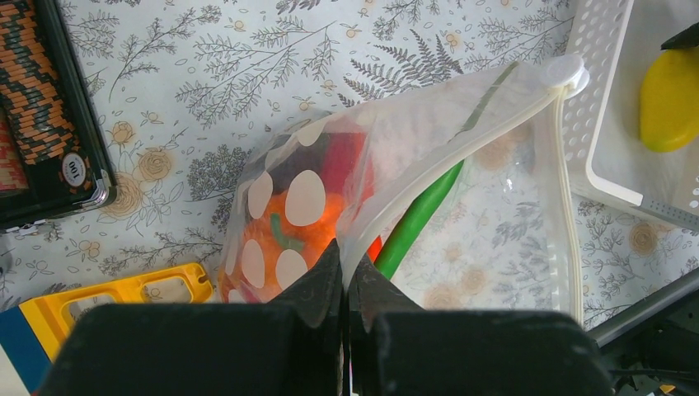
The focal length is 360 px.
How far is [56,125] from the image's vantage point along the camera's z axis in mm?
271

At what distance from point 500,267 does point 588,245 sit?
11.3 centimetres

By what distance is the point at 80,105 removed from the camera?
0.278m

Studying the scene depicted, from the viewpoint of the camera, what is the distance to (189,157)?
324mm

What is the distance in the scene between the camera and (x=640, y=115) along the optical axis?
1.318 ft

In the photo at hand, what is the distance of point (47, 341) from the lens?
0.268m

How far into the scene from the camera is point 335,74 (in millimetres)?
349

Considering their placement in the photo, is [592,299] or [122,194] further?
[592,299]

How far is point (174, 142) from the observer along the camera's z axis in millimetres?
322

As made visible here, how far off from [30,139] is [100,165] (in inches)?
1.87

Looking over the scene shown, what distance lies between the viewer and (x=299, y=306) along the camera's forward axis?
79mm

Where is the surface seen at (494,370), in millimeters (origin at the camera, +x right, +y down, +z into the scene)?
(12, 15, 30)

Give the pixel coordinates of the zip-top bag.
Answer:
[462, 124]

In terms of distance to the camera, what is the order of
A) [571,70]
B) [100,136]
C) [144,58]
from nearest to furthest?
1. [571,70]
2. [100,136]
3. [144,58]

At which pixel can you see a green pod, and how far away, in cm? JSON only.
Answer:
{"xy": [420, 210], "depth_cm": 18.9}

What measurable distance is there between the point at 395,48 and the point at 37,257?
38.0 cm

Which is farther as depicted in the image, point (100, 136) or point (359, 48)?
point (359, 48)

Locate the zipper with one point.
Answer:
(567, 214)

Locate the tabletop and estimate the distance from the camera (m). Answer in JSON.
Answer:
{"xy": [247, 74], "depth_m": 0.334}

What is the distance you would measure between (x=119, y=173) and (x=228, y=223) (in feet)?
0.349

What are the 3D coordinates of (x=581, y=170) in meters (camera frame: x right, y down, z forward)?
(0.202, -0.027, 0.307)

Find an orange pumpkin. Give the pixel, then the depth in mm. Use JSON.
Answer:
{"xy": [305, 231], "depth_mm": 173}
